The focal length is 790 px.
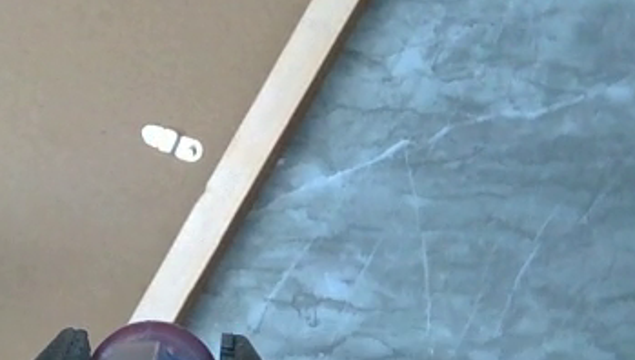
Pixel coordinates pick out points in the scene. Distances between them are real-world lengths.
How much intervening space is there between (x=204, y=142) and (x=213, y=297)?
59 millimetres

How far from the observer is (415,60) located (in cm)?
30.0

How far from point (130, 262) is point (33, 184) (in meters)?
0.050

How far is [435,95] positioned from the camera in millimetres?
298

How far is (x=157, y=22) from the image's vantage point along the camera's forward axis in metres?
0.299

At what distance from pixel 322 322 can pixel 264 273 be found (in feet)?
0.093

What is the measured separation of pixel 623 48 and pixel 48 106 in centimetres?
20.8

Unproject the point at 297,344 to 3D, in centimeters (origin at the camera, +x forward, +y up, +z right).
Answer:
(29.3, -6.1, -0.8)

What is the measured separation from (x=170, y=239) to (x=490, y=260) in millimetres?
115

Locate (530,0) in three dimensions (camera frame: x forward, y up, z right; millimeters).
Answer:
(298, 62, 72)

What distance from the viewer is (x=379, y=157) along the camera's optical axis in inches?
11.70

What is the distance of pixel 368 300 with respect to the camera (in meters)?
0.292

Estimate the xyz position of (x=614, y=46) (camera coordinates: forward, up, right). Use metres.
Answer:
(0.294, 0.045, 0.099)

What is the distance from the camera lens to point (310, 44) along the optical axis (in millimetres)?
284

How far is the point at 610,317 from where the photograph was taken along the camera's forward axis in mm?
285

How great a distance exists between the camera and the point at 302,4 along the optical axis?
0.295m

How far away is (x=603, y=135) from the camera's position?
0.956 feet
